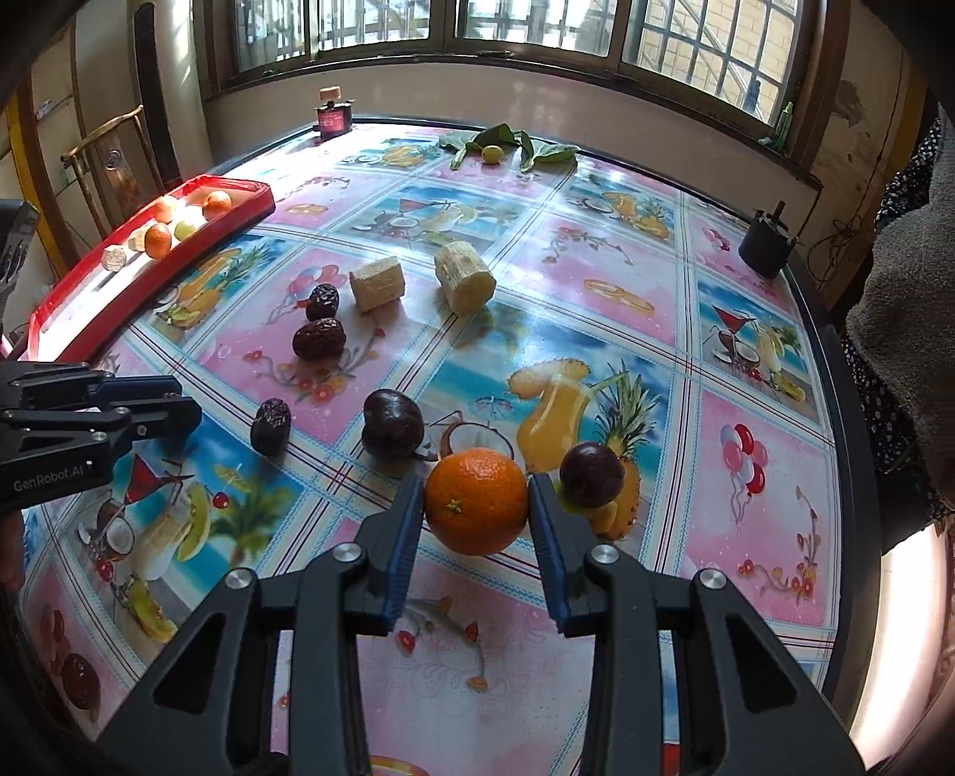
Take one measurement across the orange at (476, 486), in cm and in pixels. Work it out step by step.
Actual span ≈ 3.5 cm
Opposite edges: (476, 447), (476, 555)
Apparent span = 555 - 447 = 108 px
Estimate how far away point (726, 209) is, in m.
0.391
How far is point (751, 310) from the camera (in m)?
0.257
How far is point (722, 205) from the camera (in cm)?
39.8
